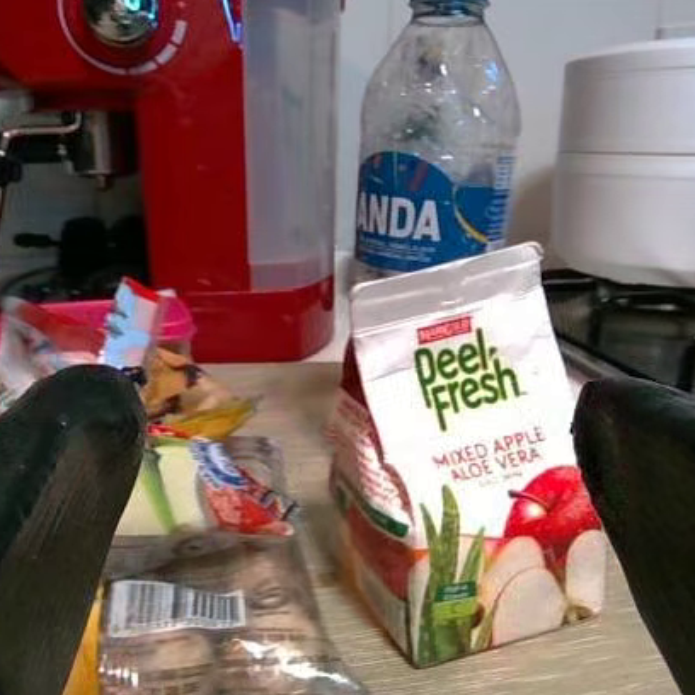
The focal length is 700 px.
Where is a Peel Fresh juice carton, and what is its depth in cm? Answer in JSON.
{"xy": [464, 447], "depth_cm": 20.3}
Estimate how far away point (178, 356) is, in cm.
26.5
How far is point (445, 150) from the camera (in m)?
0.25
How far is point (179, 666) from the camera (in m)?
0.17
